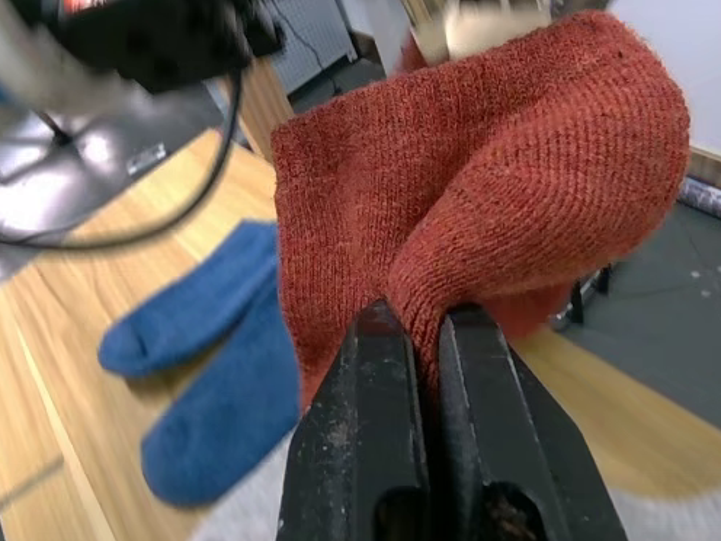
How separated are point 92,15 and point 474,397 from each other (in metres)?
0.112

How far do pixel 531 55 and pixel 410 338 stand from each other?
5.6 centimetres

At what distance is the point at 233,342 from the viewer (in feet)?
1.196

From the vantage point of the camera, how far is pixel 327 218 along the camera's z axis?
11.3 cm

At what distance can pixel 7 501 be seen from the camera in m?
0.350

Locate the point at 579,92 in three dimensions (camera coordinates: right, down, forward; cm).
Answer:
(3.6, -2.9, 9.1)

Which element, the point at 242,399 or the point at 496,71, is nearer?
the point at 496,71

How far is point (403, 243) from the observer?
0.339 ft

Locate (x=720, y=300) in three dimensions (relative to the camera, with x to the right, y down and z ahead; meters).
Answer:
(0.637, 0.053, 0.994)

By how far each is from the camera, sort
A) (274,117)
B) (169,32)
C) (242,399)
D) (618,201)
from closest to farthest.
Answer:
(618,201) < (169,32) < (242,399) < (274,117)

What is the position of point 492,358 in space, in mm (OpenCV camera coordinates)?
(17, 11, 73)

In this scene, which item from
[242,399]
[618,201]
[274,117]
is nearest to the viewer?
[618,201]

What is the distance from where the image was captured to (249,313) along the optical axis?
14.89 inches

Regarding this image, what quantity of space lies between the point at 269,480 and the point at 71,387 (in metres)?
0.183

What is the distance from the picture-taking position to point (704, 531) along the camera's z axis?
227mm

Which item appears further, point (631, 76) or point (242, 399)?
point (242, 399)

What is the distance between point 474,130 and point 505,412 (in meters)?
0.055

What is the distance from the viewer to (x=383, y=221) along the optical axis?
0.350 ft

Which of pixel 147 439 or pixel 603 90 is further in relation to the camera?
pixel 147 439

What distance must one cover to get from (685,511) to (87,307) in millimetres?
413

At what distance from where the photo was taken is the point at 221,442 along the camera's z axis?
31.6 centimetres

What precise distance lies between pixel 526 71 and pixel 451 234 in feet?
0.114

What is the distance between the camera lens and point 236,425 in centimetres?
32.1
